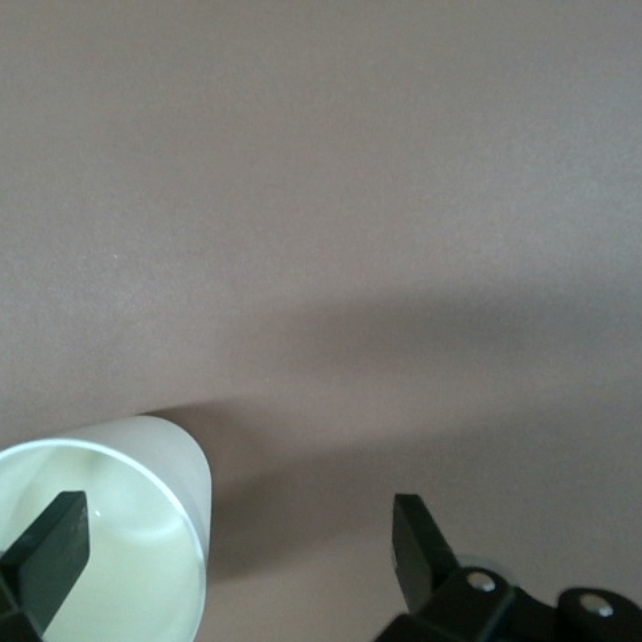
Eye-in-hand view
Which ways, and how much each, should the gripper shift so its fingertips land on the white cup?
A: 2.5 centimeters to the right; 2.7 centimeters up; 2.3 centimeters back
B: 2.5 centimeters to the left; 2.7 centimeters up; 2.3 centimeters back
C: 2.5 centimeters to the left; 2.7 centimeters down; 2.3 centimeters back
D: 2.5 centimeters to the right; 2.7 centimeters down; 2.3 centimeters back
B
